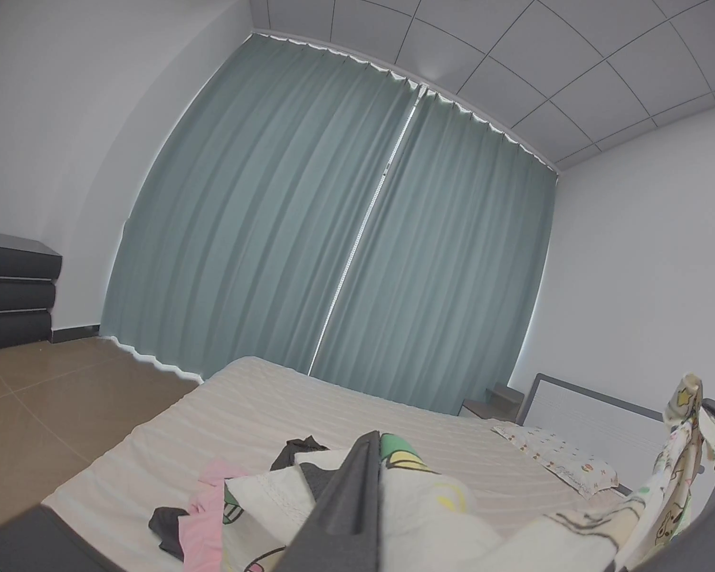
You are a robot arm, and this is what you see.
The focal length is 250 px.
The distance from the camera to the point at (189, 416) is 565 millimeters.
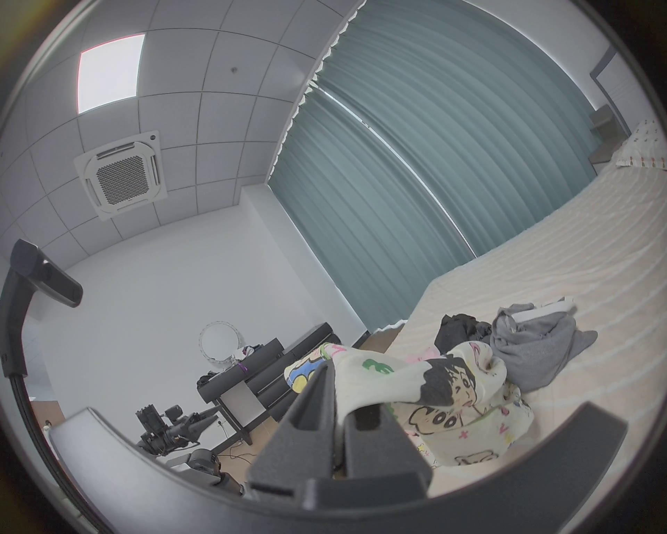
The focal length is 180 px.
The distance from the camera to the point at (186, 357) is 1521 millimeters.
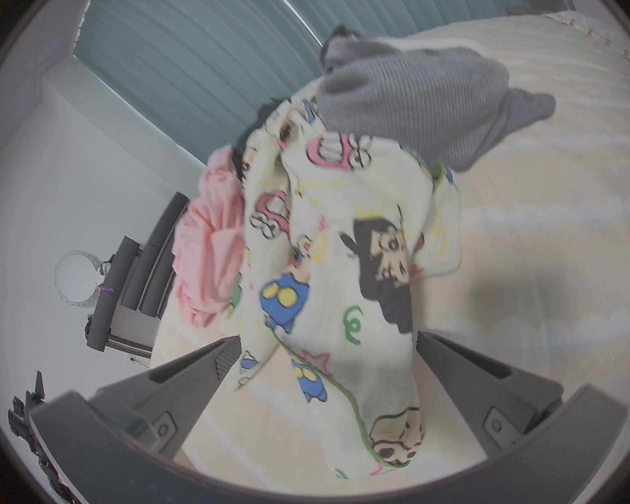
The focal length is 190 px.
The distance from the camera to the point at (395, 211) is 85 millimeters.
